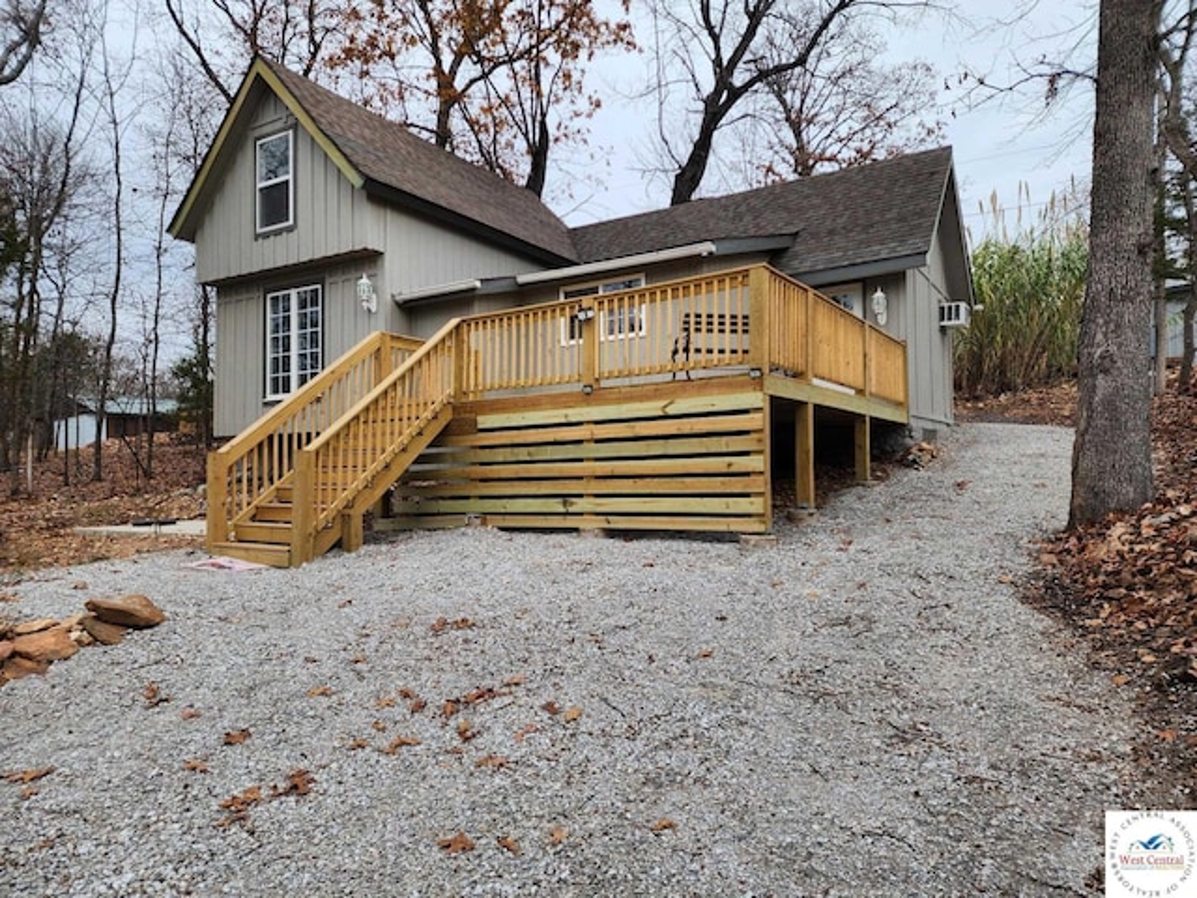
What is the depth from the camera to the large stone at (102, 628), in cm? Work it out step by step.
Edges: (79, 622), (123, 640)
Real size across the line of sight ≈ 27.6 cm
Size in pixels = √((123 − 79)² + (640 − 622)²) = 48 px
Focal length ≈ 760 px
Depth = focal length × real size / size in pixels = 760 × 27.6 / 48 = 437.0 cm
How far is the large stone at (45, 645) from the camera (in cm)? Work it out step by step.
Edges: (15, 657), (77, 642)
Real size across the line of sight ≈ 35.2 cm
Size in pixels = √((77 − 15)² + (657 − 642)²) = 64 px
Depth = focal length × real size / size in pixels = 760 × 35.2 / 64 = 418.0 cm
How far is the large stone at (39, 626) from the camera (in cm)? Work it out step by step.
Edges: (14, 631), (58, 622)
Real size across the line of sight ≈ 26.5 cm
Size in pixels = √((58 − 14)² + (631 − 622)²) = 45 px
Depth = focal length × real size / size in pixels = 760 × 26.5 / 45 = 447.6 cm
